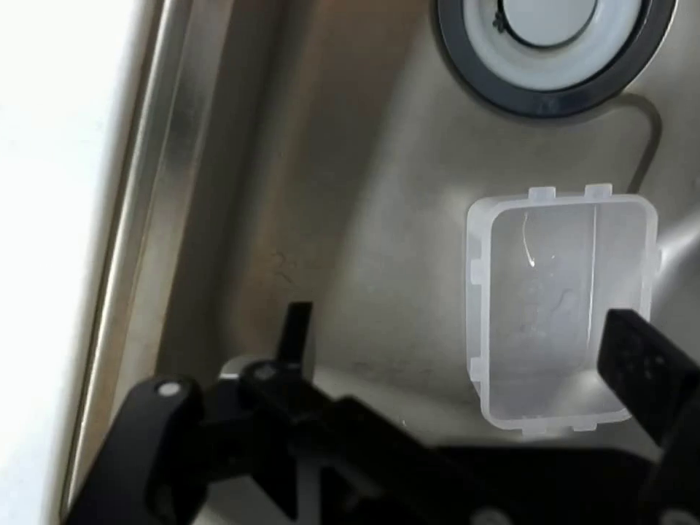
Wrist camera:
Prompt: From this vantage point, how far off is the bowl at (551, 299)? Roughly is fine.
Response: 46 centimeters.

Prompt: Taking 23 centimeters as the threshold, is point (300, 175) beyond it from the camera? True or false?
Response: True.

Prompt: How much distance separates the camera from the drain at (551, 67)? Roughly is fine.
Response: 42 centimeters.

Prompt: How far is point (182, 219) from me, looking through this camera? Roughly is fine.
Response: 26 centimeters.

